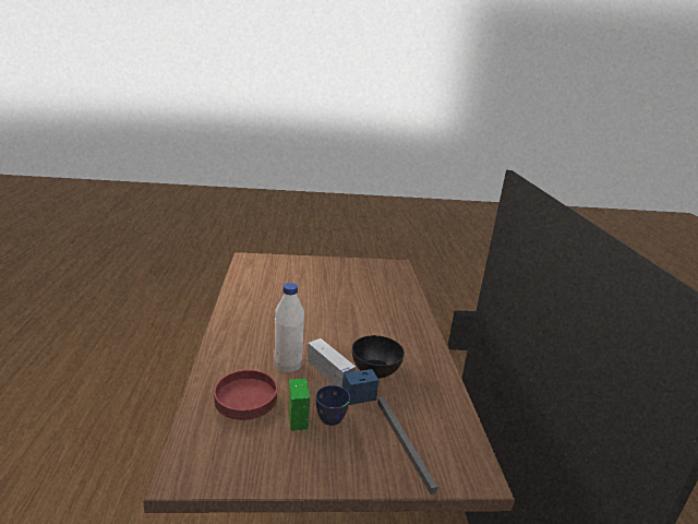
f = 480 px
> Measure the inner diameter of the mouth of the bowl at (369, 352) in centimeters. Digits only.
11
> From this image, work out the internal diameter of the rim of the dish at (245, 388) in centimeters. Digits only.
12
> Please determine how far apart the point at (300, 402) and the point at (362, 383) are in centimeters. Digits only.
14
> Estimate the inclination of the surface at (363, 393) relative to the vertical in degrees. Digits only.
0
